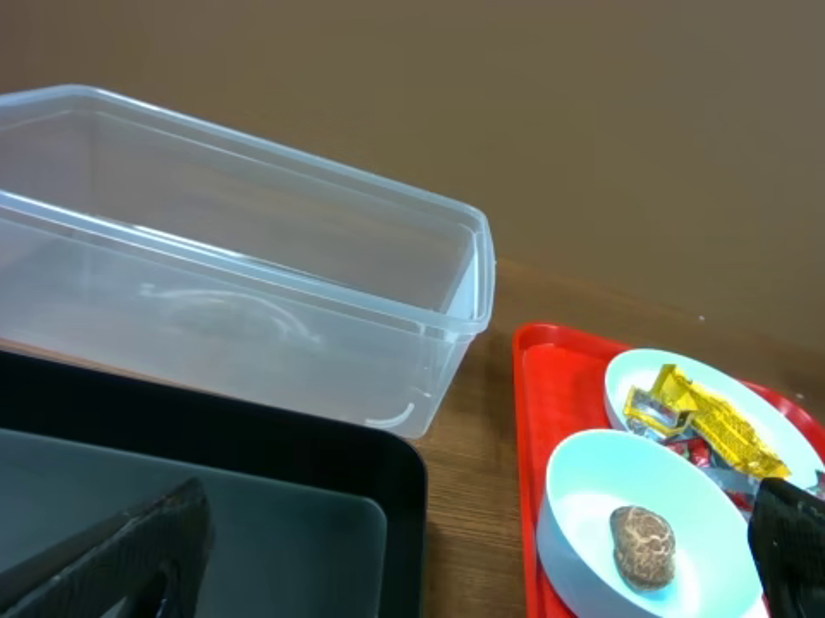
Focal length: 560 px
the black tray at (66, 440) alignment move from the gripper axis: 20.0 centimetres to the left, 10.0 centimetres down
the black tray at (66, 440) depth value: 26.4 centimetres
